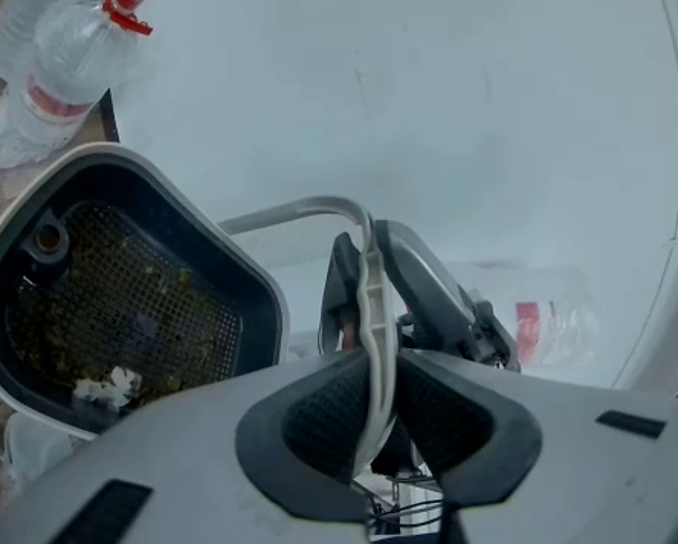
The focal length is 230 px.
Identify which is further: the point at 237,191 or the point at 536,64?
the point at 237,191

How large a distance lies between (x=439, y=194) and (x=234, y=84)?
484 mm

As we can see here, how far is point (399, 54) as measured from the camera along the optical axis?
0.271 m

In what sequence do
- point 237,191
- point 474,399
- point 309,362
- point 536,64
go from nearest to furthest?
1. point 474,399
2. point 309,362
3. point 536,64
4. point 237,191

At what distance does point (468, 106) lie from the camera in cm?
27.8

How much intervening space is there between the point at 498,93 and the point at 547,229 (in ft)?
0.914

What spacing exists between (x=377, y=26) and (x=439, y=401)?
492 millimetres

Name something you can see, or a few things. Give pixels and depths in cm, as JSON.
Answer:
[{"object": "thin pale handle", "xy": [371, 310], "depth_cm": 11.0}]

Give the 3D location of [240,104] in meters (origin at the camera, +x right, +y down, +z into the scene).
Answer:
(-0.221, -0.341, 0.401)

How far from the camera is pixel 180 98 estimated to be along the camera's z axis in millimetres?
436

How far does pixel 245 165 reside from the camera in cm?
46.4

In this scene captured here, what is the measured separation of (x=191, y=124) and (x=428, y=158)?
0.558m

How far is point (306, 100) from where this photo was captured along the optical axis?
0.358 m

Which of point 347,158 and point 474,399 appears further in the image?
point 347,158

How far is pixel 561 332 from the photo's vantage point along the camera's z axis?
1.333ft

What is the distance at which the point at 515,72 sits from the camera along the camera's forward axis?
0.218m

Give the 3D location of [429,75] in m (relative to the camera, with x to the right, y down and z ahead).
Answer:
(0.138, -0.317, 0.273)

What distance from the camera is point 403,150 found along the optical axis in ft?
1.149
